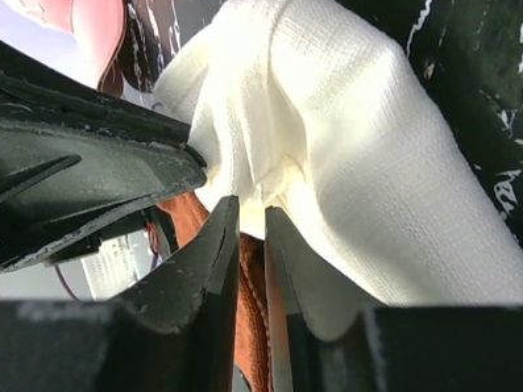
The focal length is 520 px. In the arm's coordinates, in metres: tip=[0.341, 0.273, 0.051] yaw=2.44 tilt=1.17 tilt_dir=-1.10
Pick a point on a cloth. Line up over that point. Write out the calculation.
Cloth: at (312, 119)
Going straight down, the gripper lands at: (369, 178)
Error right in the image ~ 0.005 m, after correcting for the viewing angle (in raw pixels, the point is left of the landing spot)
Error up in the image ~ 0.028 m
Image right, in the arm's axes = (cos(yaw), sin(yaw)) = (cos(2.44), sin(2.44)) = (-0.764, 0.645)
Image up, in the arm's axes = (-sin(yaw), cos(yaw)) = (-0.645, -0.764)
Move = error right * image right + error up * image up = 0.005 * (-0.764, 0.645) + 0.028 * (-0.645, -0.764) = (-0.022, -0.018) m
Goal = tip + move = (0.341, 0.273) + (-0.022, -0.018) = (0.319, 0.255) m
Distance to move = sqrt((-0.022)**2 + (-0.018)**2) = 0.028 m
Lined up already (within 0.02 m)? 0.028 >= 0.02, so no
